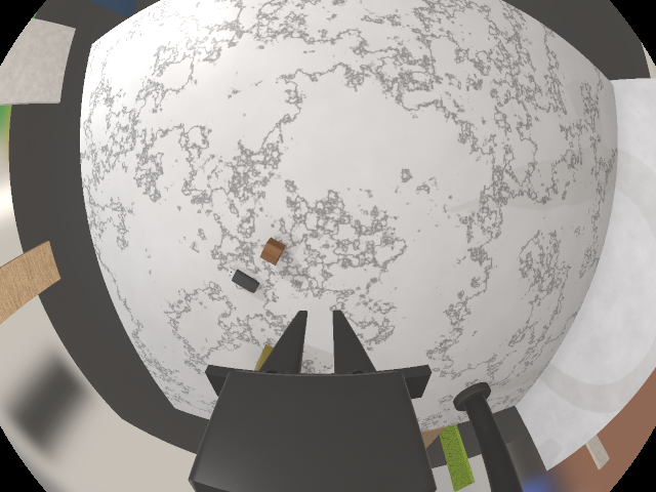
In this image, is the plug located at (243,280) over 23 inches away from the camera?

No

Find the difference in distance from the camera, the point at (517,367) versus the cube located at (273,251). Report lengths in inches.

4.3 inches behind.

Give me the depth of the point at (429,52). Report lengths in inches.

7.0 inches, roughly.

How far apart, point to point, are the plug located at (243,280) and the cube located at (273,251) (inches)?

2.5 inches

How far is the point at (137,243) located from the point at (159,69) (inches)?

My estimate is 9.9 inches.

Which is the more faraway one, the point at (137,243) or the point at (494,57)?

The point at (137,243), it's more distant.

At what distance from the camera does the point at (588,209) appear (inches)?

8.8 inches or so.

